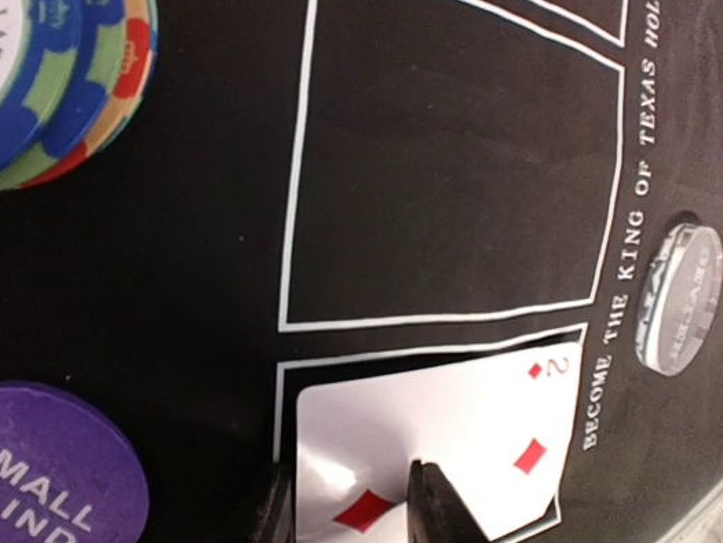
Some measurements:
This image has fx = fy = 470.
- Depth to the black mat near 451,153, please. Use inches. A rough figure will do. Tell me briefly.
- Around 4 inches.
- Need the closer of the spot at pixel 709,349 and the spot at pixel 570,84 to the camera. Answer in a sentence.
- The spot at pixel 570,84 is in front.
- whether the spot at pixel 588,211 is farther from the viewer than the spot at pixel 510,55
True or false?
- true
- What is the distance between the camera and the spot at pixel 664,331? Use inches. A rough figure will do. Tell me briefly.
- Somewhere near 6 inches.
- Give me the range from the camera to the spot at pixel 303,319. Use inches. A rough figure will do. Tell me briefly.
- Around 3 inches.
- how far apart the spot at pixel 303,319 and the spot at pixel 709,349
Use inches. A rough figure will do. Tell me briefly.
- Somewhere around 8 inches.
